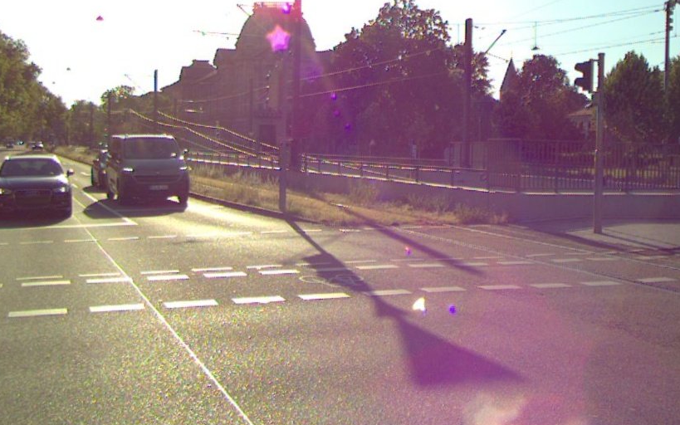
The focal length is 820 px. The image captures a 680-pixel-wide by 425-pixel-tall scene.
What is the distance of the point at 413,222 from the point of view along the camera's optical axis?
16.8 meters

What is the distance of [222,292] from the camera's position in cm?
880

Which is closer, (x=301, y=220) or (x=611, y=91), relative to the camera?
(x=301, y=220)

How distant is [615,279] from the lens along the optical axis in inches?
389

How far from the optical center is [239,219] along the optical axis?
670 inches

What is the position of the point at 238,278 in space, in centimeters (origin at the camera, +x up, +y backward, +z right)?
(-73, -969, -118)

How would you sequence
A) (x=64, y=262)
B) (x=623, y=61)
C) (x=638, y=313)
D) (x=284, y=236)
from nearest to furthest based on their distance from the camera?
(x=638, y=313) → (x=64, y=262) → (x=284, y=236) → (x=623, y=61)

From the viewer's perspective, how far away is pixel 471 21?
116ft

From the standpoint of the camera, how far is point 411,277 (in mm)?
9624

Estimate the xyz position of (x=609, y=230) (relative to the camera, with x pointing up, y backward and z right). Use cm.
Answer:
(-31, -1493, 496)

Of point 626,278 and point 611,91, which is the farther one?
point 611,91

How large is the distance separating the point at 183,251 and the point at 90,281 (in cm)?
255

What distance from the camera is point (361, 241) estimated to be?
13.4 metres

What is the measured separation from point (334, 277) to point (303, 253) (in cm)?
223

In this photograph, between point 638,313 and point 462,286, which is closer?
point 638,313

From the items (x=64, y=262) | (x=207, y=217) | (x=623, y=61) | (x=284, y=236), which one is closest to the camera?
(x=64, y=262)

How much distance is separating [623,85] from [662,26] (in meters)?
8.75

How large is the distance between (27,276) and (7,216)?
9.51m

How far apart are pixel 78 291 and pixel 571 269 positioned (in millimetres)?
6084

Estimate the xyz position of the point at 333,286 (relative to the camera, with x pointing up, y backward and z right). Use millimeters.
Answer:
(-775, -9074, -64)

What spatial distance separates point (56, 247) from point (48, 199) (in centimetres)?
684

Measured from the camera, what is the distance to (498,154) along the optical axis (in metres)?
18.6

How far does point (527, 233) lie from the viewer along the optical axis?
586 inches
